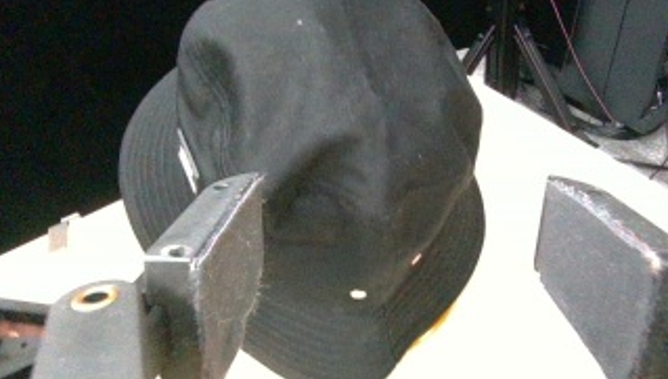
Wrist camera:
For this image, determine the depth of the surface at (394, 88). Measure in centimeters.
It's roughly 20.3 cm from the lens.
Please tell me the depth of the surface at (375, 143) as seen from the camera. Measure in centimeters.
19.5 cm.
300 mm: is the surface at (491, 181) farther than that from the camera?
Yes
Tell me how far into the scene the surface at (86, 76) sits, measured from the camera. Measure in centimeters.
The camera is 100.1 cm from the surface at (86, 76).
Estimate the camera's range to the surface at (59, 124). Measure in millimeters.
That's 1028 mm.
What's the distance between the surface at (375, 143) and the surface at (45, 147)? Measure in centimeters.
It's about 107.5 cm.
